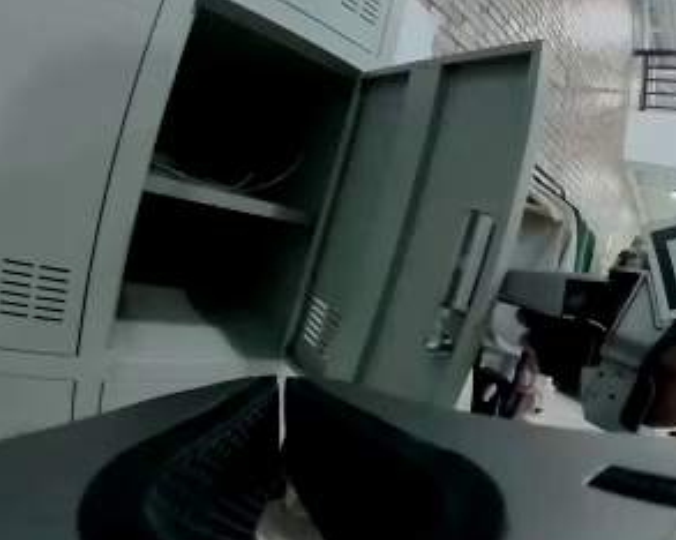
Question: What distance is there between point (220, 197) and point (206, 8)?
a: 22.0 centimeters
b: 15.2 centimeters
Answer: a

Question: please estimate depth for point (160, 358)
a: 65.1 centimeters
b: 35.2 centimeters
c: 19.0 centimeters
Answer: b

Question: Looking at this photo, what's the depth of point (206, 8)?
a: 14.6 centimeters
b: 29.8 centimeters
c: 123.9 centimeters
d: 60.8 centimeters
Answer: b

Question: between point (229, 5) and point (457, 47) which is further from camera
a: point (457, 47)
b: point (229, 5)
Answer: a

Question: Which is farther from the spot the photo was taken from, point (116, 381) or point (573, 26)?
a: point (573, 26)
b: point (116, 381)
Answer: a

